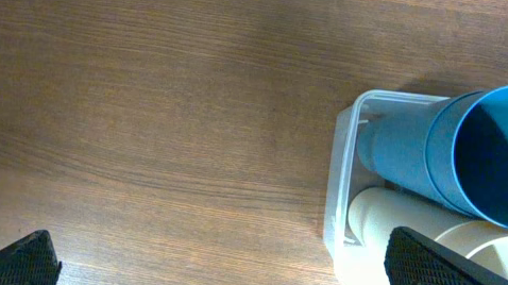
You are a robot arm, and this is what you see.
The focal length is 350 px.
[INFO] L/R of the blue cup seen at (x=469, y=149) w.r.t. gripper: right
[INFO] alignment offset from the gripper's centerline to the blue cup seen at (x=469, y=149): 20 centimeters right, 7 centimeters down
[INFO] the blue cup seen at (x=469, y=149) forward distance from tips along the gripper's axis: 18 centimeters
